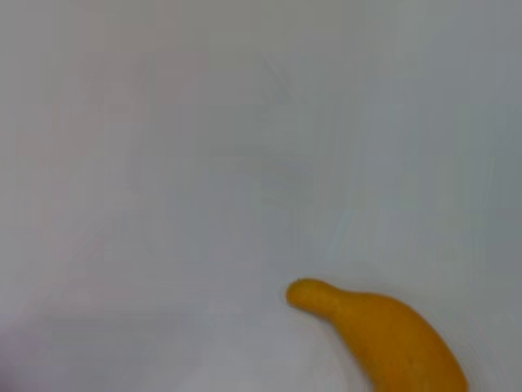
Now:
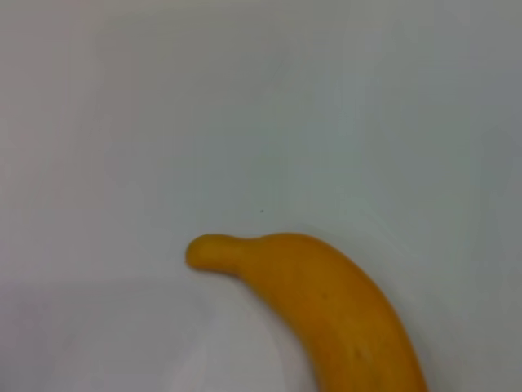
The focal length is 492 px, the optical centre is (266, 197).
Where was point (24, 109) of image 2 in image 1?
[91, 191]
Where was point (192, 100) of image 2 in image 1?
[235, 180]
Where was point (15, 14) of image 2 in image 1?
[80, 104]
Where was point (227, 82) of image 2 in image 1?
[265, 163]
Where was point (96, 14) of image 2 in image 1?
[150, 103]
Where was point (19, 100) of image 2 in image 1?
[87, 184]
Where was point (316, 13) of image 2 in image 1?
[342, 97]
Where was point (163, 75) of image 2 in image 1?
[209, 158]
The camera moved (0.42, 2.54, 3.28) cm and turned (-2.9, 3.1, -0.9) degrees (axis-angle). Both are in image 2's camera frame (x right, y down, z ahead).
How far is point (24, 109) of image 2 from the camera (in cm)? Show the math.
Same point in image 1: (91, 191)
Lens distortion: small
Corrected for the turn = (91, 191) rotated by (2.9, -3.1, 0.9) degrees = (60, 163)
Disparity in y = 163 − 109 = 54 px
Pixels from centre = 163 − 197 = -34 px
Depth = (focal length × move down − pixels from centre × move ahead) ÷ disparity = (492 × 2.54 − (-34) × 3.28) ÷ 54 = (1249.68 − (-111.52)) ÷ 54 = 1361.2 ÷ 54 = 25.2 cm
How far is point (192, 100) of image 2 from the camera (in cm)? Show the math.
Same point in image 1: (235, 180)
Lens distortion: small
Corrected for the turn = (235, 180) rotated by (2.9, -3.1, 0.9) degrees = (208, 154)
Disparity in y = 154 − 100 = 54 px
Pixels from centre = 154 − 197 = -43 px
Depth = (focal length × move down − pixels from centre × move ahead) ÷ disparity = (492 × 2.54 − (-43) × 3.28) ÷ 54 = (1249.68 − (-141.04)) ÷ 54 = 1390.72 ÷ 54 = 25.8 cm
